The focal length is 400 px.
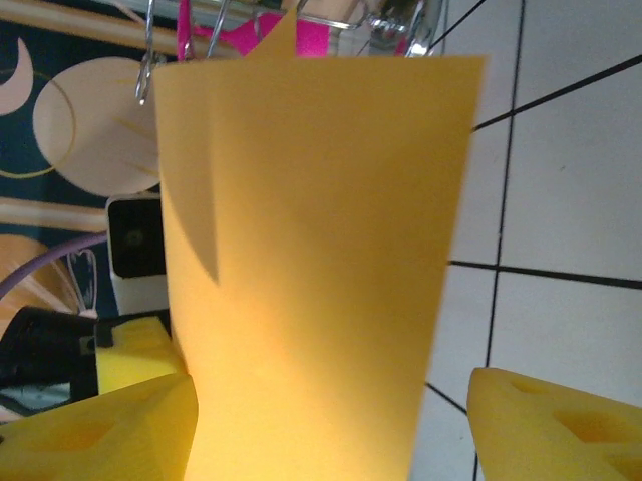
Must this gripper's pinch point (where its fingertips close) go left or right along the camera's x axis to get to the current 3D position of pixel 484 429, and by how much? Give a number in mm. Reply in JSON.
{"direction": "right", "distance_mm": 33}

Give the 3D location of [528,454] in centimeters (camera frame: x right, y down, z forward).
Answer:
(3.5, 3.5, 6.6)

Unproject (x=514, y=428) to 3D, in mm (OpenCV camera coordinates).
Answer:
(35, 33, 71)

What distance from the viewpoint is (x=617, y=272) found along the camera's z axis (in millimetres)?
175

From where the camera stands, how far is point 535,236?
224 millimetres

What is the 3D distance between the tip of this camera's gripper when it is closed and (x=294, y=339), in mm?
16

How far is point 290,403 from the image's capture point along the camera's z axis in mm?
94

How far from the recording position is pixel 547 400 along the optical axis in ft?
0.23

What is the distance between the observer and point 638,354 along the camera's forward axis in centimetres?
16.3

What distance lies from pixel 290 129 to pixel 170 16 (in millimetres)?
816

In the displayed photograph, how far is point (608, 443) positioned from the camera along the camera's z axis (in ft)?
0.19

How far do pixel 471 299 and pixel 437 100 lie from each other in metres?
0.23

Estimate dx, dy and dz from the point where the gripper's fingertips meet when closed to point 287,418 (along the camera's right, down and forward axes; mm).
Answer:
(-10, 7, 1)

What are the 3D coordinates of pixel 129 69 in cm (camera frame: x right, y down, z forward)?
(-35.4, -32.5, 72.9)

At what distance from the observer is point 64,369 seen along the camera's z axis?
23.9 cm

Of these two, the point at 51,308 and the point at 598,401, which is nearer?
the point at 598,401

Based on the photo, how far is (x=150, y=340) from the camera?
15.1cm

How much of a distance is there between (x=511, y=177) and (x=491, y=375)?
19.9 centimetres

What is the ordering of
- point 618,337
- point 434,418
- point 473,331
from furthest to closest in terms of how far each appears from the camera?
point 434,418 > point 473,331 > point 618,337

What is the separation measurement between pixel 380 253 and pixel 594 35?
0.20 metres

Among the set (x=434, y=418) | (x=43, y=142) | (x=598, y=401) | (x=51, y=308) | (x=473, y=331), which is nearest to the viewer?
(x=598, y=401)

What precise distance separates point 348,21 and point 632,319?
0.41 m

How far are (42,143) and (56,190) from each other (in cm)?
8.6

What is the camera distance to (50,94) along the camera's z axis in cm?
69.8

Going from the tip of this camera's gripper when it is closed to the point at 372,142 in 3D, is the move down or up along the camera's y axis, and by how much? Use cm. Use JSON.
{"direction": "up", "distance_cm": 5.5}

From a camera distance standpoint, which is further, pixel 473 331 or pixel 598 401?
pixel 473 331

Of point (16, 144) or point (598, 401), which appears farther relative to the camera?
point (16, 144)
